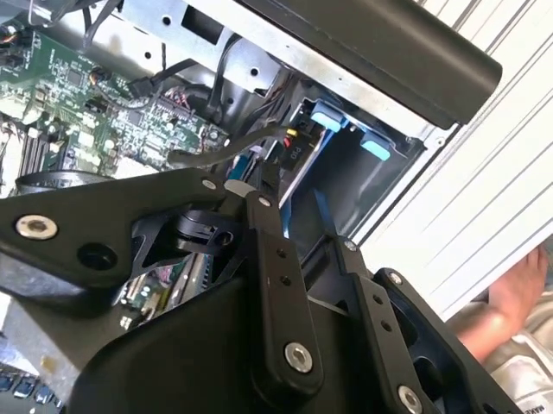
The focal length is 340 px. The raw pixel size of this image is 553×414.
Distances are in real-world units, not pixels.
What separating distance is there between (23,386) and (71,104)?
0.938 ft

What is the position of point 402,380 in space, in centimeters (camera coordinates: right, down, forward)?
(2.6, 3.5, 6.8)

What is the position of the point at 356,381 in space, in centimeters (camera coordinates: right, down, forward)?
(1.7, 3.7, 7.2)

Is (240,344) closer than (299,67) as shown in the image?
Yes

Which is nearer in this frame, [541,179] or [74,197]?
[74,197]

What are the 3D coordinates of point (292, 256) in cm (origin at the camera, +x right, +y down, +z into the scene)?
(0.5, 1.3, 9.1)

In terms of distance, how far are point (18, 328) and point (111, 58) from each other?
0.999 ft

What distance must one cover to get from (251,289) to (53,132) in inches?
13.01

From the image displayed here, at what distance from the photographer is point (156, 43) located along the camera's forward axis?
29.8 centimetres

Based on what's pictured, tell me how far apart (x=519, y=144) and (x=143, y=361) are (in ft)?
1.320

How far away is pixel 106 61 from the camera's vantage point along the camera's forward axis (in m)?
0.305

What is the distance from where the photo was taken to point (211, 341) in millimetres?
66

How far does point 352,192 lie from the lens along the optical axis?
0.241 metres

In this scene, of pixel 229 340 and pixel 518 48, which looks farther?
pixel 518 48

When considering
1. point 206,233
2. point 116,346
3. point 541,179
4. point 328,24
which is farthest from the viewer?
point 541,179

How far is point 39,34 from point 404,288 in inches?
13.57

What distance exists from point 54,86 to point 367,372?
13.87 inches

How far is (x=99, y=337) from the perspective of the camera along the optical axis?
6.3 centimetres

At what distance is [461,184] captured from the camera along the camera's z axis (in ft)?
1.206

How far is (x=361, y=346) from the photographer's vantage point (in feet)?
0.254

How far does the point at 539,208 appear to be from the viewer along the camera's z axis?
382 mm

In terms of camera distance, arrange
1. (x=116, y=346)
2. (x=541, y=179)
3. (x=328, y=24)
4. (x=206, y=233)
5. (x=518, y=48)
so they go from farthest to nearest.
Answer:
1. (x=541, y=179)
2. (x=518, y=48)
3. (x=328, y=24)
4. (x=206, y=233)
5. (x=116, y=346)

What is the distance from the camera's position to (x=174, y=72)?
28.5 cm
